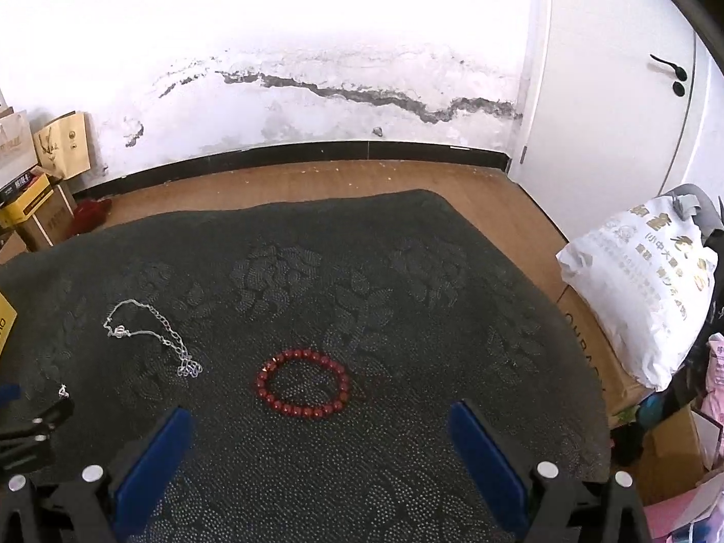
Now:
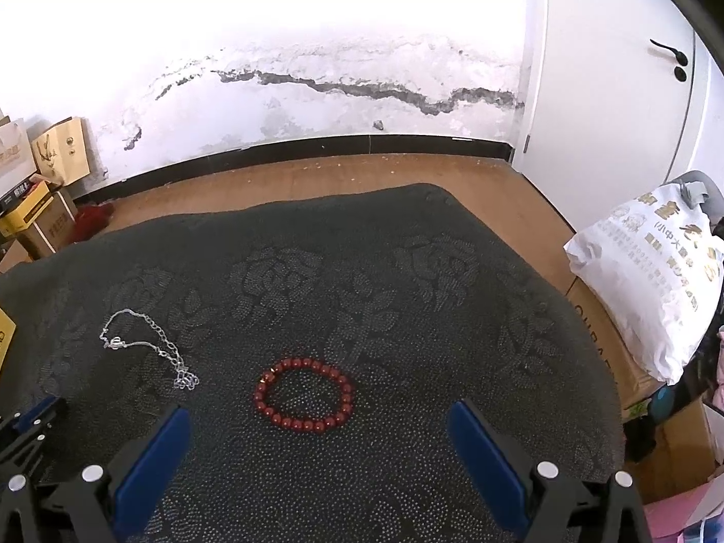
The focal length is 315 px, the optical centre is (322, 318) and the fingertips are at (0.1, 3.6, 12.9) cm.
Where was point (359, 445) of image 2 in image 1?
[355, 431]
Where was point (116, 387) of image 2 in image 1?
[119, 374]
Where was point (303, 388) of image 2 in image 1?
[302, 377]
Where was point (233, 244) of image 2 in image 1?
[235, 241]
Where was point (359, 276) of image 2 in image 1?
[357, 275]
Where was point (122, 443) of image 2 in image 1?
[124, 441]
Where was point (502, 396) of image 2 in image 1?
[491, 391]
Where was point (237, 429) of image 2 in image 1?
[238, 415]
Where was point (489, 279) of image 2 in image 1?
[479, 282]
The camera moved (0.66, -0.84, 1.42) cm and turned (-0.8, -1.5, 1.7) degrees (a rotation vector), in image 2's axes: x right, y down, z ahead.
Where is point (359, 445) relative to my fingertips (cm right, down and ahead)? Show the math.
Same point in image 1: (355, 431)
Lens distortion: small
Corrected for the turn = (355, 431) rotated by (0.8, 1.5, -1.7) degrees = (366, 425)
Shift in y = 425 - 445 = -20 px
Pixels from centre = 425 - 318 = 107 px
Depth = (focal length * move down - pixels from centre * move ahead) / shift = (315 * (-0.84) - 107 * 1.42) / (-20) = (-264.6 - 151.94) / (-20) = -416.54 / (-20) = 20.8 cm
Right of the camera ≈ 2.6 cm
Down from the camera ≈ 9.0 cm
Offset = (right, down, depth) - fingertips = (2.6, 9.0, 20.8) - (0.1, 3.6, 12.9) = (2.5, 5.4, 7.9) cm
Between the fingers? no
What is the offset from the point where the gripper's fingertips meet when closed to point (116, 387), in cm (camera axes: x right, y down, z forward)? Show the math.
Same point in image 1: (119, 374)
Lens distortion: too large to triangulate
Depth ≈ 23.6 cm
Right of the camera ≈ -18.7 cm
Down from the camera ≈ 6.3 cm
Offset = (right, down, depth) - fingertips = (-18.7, 6.3, 23.6) - (0.1, 3.6, 12.9) = (-18.8, 2.7, 10.7) cm
Between the fingers? no
